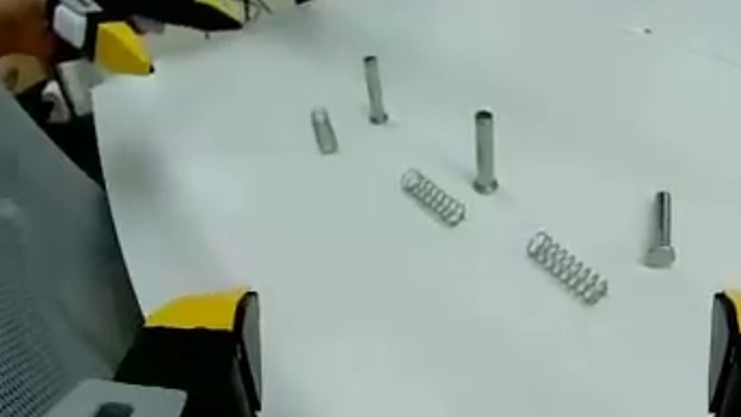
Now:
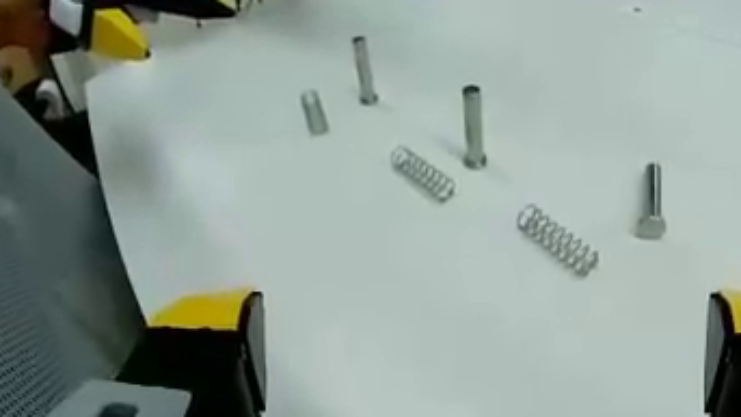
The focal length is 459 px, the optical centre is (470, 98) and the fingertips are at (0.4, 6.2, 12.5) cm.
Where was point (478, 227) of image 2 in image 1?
[487, 253]
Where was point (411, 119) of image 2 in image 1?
[420, 138]
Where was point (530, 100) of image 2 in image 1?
[537, 119]
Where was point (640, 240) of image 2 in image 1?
[649, 269]
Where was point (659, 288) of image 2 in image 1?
[667, 317]
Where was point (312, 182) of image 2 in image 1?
[320, 200]
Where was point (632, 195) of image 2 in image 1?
[641, 223]
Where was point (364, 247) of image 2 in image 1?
[372, 269]
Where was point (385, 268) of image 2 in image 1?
[394, 291]
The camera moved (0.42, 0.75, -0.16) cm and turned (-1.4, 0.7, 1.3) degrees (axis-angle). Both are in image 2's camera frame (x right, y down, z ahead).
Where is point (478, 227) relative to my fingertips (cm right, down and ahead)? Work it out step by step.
Same point in image 1: (487, 253)
Lens distortion: too large to triangulate
Depth ~ 26.1 cm
Right of the camera ~ 0.5 cm
Down from the camera ~ 7.6 cm
Offset = (right, down, depth) - fingertips = (0.5, 7.6, 26.1) - (0.4, 6.2, 12.5) = (0.1, 1.4, 13.6) cm
Would the fingertips close on that exact spot? no
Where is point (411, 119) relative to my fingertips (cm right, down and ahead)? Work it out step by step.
Same point in image 1: (420, 138)
Lens distortion: small
Corrected for the turn = (420, 138) rotated by (1.4, -0.7, -1.3) degrees = (415, 128)
Shift in y = 128 - 119 = 9 px, too small to triangulate
Depth ~ 36.4 cm
Right of the camera = (x - centre x) * depth / focal length = (411 - 470) * 36.4 / 459 = -4.7 cm
Down from the camera = (y - centre y) * depth / focal length = (119 - 98) * 36.4 / 459 = 1.7 cm
Offset = (right, down, depth) - fingertips = (-4.7, 1.7, 36.4) - (0.4, 6.2, 12.5) = (-5.1, -4.5, 23.9) cm
Would the fingertips close on that exact spot? no
